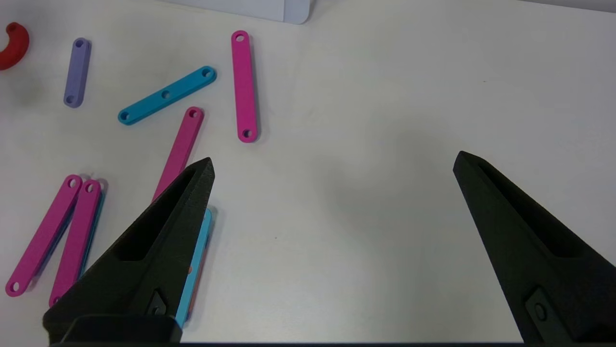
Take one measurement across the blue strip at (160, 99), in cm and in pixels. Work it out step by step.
True span ≈ 11.9 cm
Endpoints: (120, 121), (215, 70)
Span in the image = √((215 − 120)² + (121 − 70)²) = 108 px
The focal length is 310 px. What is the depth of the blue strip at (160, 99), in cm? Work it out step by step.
Distance = focal length × true span ÷ span in the image = 310 × 11.9 ÷ 108 = 34.2 cm
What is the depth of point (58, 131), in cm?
35.5
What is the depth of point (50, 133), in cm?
35.5
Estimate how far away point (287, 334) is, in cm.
28.4
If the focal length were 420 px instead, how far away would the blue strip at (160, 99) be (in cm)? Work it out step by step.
Distance = focal length × true span ÷ span in the image = 420 × 11.9 ÷ 108 = 46.3 cm
